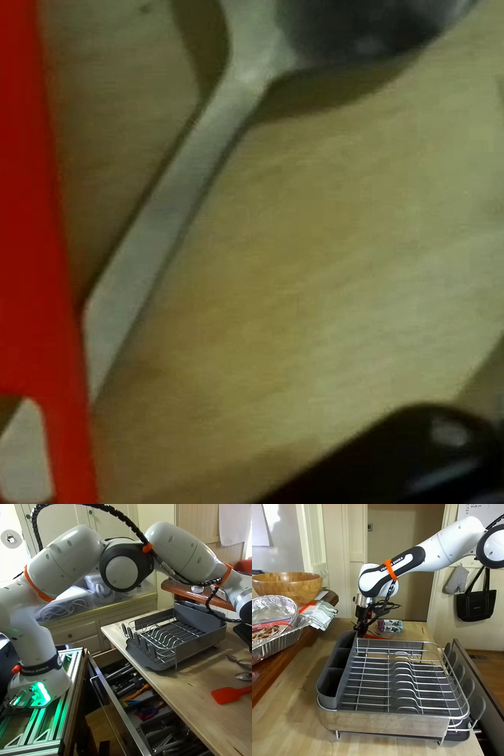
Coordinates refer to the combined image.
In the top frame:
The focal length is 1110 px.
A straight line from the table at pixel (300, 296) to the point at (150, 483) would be 0.038 meters long.
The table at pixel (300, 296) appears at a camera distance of 0.166 meters.
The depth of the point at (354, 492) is 0.109 meters.
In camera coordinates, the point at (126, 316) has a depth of 0.159 meters.
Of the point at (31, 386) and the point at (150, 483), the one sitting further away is the point at (150, 483).
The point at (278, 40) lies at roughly 0.141 meters from the camera.
